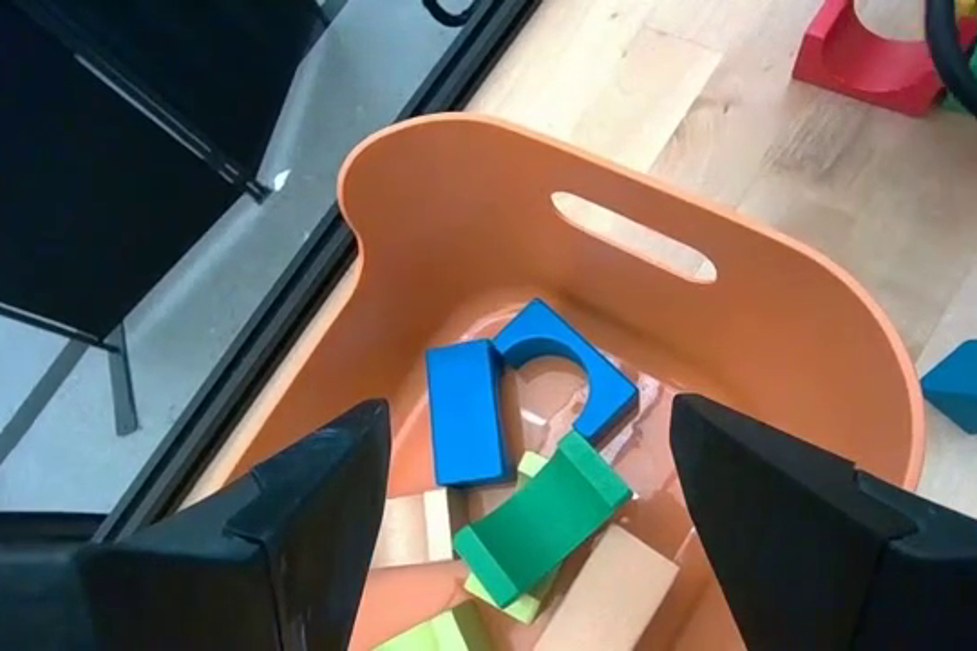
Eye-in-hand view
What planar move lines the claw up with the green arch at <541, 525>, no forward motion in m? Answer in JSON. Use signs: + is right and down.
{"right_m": 0.01, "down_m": 0.09}
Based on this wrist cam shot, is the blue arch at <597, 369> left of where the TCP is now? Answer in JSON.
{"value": false}
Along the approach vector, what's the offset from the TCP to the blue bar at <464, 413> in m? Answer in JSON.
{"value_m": 0.13}
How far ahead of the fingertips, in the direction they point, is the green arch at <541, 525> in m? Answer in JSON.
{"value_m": 0.08}
